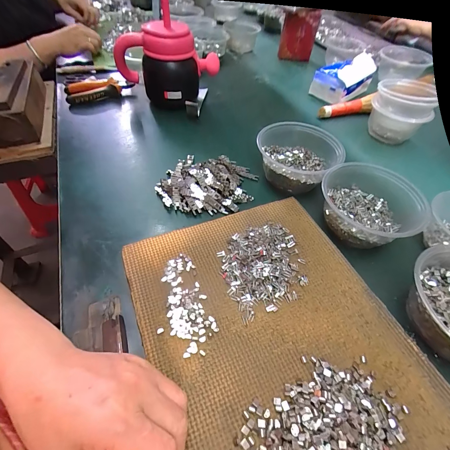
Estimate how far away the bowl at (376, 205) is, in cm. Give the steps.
Opposite edges: (323, 208), (430, 208)
Physical size ≈ 15.2 cm
Size in the image = 430 − 323 = 107 px
Focal length ≈ 260 px
Depth = focal length × physical size / size in the image = 260 × 15.2 / 107 = 36.9 cm
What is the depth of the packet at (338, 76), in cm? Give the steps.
Opposite edges: (308, 94), (377, 67)
Physical size ≈ 18.4 cm
Size in the image = √((377 − 308)² + (94 − 67)²) = 74 px
Depth = focal length × physical size / size in the image = 260 × 18.4 / 74 = 64.6 cm
